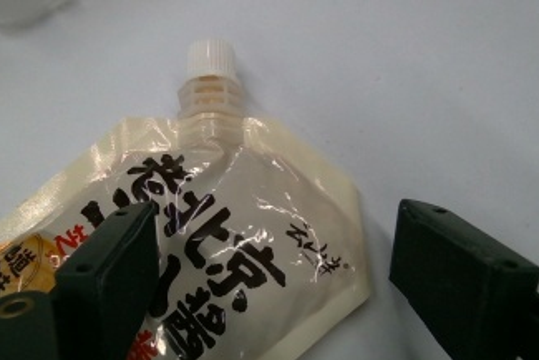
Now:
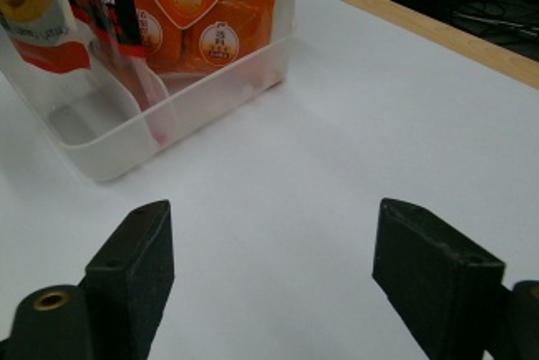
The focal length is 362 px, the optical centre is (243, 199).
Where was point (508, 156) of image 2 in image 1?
out of view
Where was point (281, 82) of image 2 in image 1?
out of view
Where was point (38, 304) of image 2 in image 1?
on the gripper
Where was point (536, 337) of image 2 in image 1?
on the gripper
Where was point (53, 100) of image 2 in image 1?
out of view
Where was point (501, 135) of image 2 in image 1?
out of view
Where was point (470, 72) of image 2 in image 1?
out of view
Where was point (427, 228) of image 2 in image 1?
on the gripper
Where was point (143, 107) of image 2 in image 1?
out of view
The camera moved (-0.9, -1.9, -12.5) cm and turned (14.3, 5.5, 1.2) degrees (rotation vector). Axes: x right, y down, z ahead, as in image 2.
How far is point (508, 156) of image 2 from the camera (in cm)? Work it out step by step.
Same point in image 1: out of view, so can't triangulate
Depth by eye ~ 28.1 cm
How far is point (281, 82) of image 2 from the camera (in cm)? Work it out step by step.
Same point in image 1: out of view, so can't triangulate
Depth by eye ~ 35.3 cm
